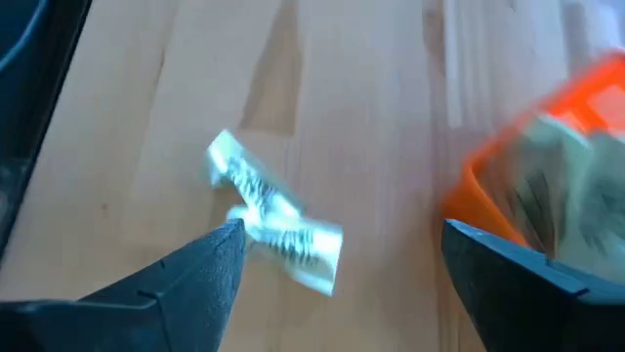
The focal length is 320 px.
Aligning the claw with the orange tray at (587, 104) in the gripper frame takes 6.6 in to the right and 1.1 in up.
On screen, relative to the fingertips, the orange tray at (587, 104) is higher.
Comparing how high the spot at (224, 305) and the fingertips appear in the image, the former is lower.
